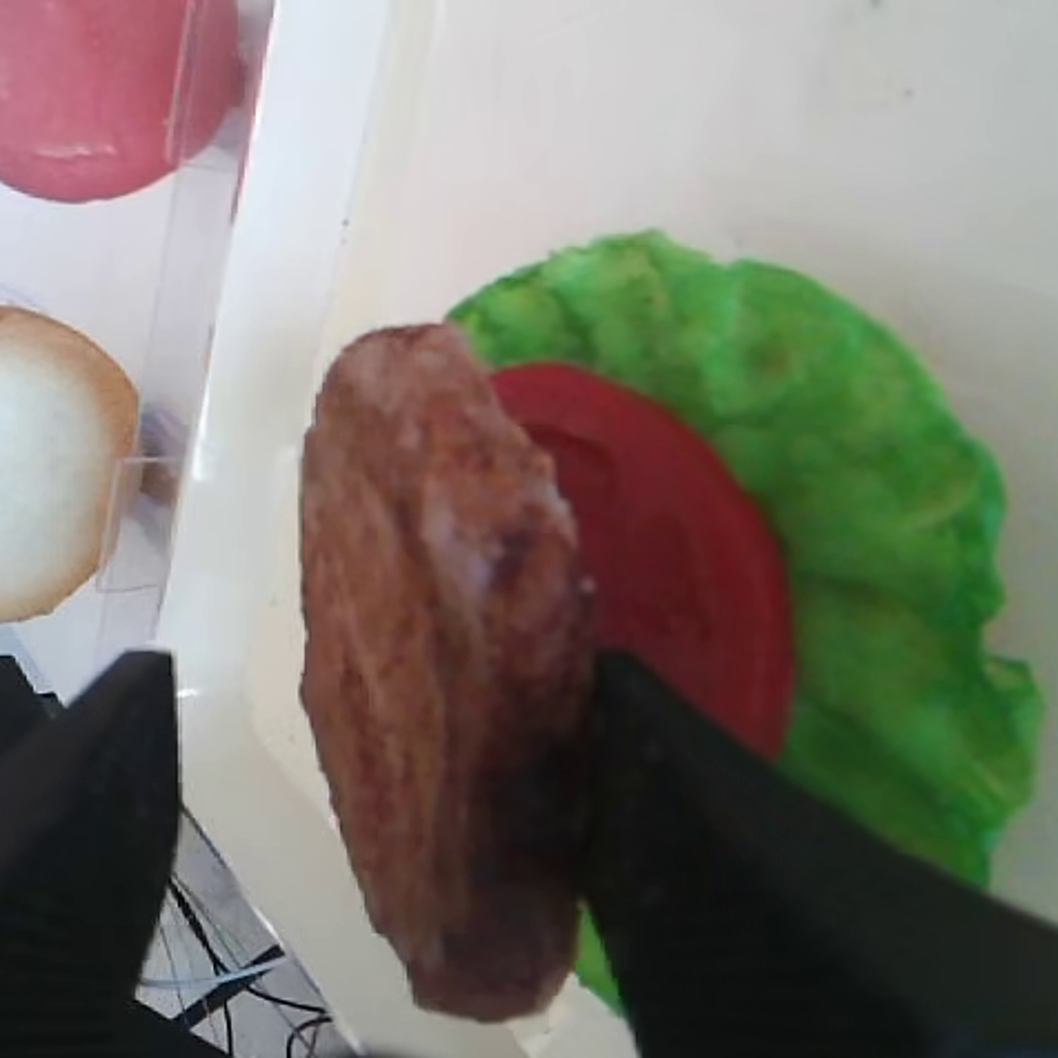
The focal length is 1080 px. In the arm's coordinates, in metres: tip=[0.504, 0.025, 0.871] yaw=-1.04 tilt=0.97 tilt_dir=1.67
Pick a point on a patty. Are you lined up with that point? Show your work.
Patty: at (438, 667)
Where the gripper would land if it went straight down: (394, 717)
Offset right in the picture ≈ 0.010 m
Offset up in the picture ≈ 0.008 m
Picture right, in the arm's axes = (cos(yaw), sin(yaw)) = (cos(-1.04), sin(-1.04)) = (0.506, -0.862)
Picture up, in the arm's axes = (-sin(yaw), cos(yaw)) = (0.862, 0.506)
Move = offset right · picture right + offset up · picture up = 0.010 · (0.506, -0.862) + 0.008 · (0.862, 0.506) = (0.012, -0.005) m
New position = tip + move = (0.504, 0.025) + (0.012, -0.005) = (0.516, 0.020) m
Distance to move = √(0.012² + (-0.005)²) = 0.013 m
Lined up (within 0.02 m)? 0.013 < 0.02, so yes
